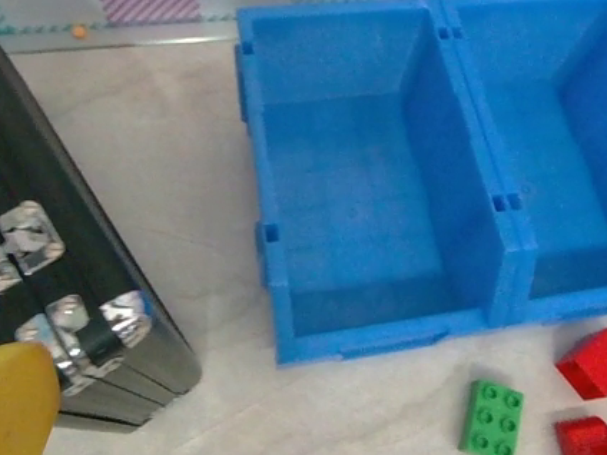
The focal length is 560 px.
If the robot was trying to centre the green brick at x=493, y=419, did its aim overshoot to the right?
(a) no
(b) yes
a
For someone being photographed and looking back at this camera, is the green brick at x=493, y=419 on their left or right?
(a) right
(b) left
b
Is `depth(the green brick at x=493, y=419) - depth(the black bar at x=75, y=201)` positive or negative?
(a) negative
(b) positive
b
